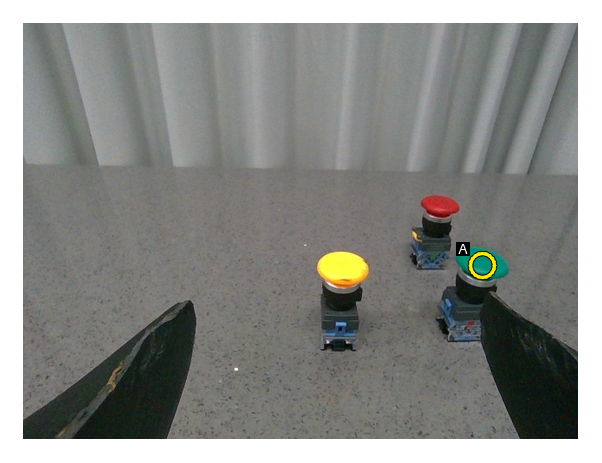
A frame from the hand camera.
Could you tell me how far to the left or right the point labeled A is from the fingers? right: 13.3 cm
